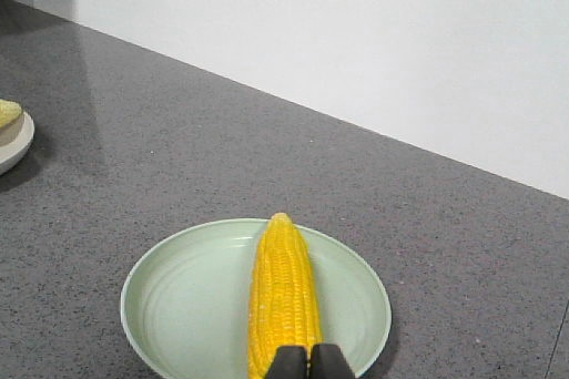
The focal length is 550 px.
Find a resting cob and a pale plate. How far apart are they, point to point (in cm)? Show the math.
Resting cob: pixel (284, 318), depth ≈ 35.7 cm
Pale plate: pixel (185, 290), depth ≈ 40.9 cm
Offset in the image plane ≈ 7.7 cm
Depth offset = 40.9 - 35.7 = 5.2 cm
Total distance = √(offset in the image plane² + depth offset²) = √(7.7² + 5.2²) = 9.3 cm
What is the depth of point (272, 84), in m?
0.774
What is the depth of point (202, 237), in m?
0.457
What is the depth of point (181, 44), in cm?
82.4
